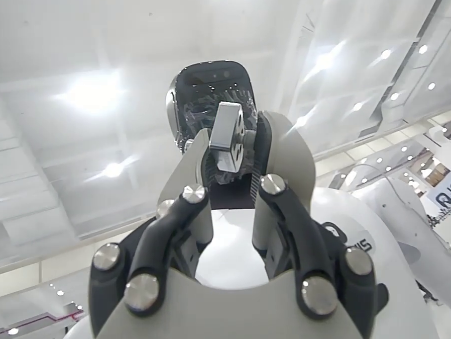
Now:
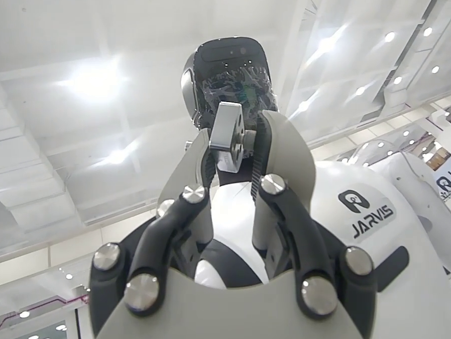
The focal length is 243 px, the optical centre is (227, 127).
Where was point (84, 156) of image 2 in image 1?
[80, 169]
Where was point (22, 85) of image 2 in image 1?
[21, 97]
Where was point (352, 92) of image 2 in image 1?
[350, 107]
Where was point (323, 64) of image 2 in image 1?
[321, 80]
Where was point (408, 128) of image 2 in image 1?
[406, 143]
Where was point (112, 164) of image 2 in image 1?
[108, 177]
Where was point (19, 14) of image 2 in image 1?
[21, 27]
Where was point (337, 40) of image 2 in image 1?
[335, 57]
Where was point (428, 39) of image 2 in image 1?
[424, 57]
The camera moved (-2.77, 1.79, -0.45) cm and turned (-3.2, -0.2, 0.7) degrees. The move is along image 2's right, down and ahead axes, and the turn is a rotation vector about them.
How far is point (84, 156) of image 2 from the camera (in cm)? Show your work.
In image 1: (80, 169)
Lens distortion: too large to triangulate
Estimated depth ≈ 376.3 cm
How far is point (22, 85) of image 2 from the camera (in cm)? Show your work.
In image 1: (21, 97)
Lens distortion: too large to triangulate
Estimated depth ≈ 296.4 cm
